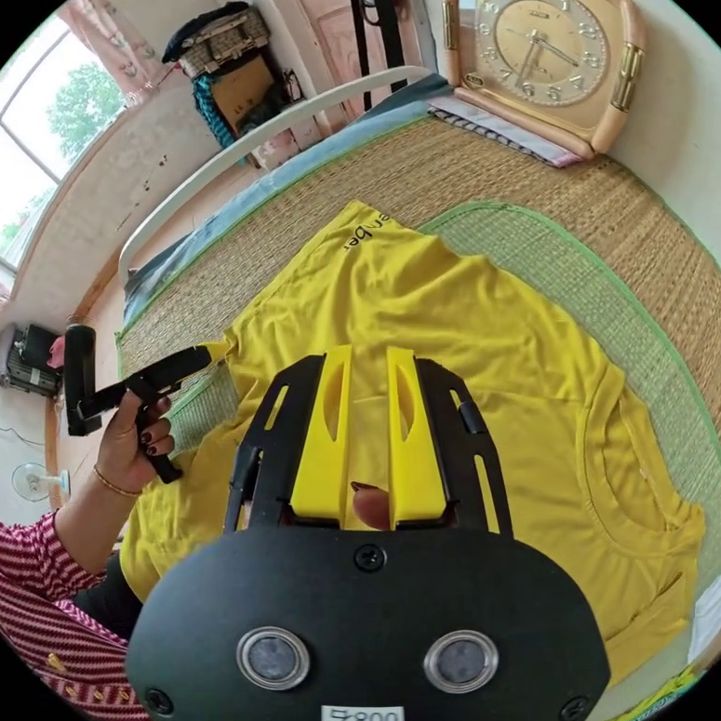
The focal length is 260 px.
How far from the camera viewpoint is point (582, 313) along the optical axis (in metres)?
0.229

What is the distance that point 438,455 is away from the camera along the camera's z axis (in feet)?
0.236

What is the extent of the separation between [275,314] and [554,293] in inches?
13.95

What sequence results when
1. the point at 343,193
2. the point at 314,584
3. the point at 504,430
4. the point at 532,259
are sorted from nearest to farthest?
the point at 314,584 < the point at 504,430 < the point at 532,259 < the point at 343,193

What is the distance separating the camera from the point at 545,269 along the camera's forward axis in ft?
0.846

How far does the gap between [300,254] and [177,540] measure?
0.463 m

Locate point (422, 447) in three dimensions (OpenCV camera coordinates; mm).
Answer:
(19, 26, 74)

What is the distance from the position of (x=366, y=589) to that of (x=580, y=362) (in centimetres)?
28.5

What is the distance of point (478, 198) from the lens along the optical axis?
31.7 cm

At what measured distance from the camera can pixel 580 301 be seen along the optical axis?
0.766ft

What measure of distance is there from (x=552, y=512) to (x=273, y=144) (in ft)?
7.330

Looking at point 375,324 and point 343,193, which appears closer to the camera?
point 375,324

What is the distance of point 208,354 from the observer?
0.300 meters

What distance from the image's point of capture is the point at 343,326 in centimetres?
29.6

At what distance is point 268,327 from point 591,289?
0.418 m

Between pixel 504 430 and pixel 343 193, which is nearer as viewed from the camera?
pixel 504 430

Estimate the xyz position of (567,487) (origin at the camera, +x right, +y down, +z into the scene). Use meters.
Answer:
(0.197, 0.123, 0.185)

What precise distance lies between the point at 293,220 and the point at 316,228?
0.194ft

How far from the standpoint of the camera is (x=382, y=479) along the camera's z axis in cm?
23.9

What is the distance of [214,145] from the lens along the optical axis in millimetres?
1804

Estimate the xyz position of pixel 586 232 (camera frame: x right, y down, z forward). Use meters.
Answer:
(0.311, -0.177, 0.250)

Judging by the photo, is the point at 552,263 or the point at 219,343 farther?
the point at 219,343

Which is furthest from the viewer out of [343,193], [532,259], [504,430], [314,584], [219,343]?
[343,193]
